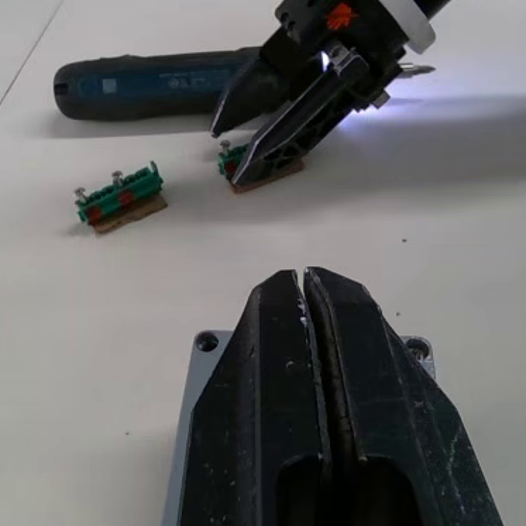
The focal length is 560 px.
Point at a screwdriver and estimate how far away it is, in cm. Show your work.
Location: (169, 78)
Endpoints: (154, 56), (158, 116)
Size in the image = √((158 - 154)² + (116 - 56)²) = 60 px
True size ≈ 3.6 cm
Distance from the camera = focal length · true size / size in the image = 560 · 3.6 / 60 = 33.6 cm
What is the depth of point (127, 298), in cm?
27.2
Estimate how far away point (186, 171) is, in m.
0.325
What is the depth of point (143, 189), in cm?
30.5
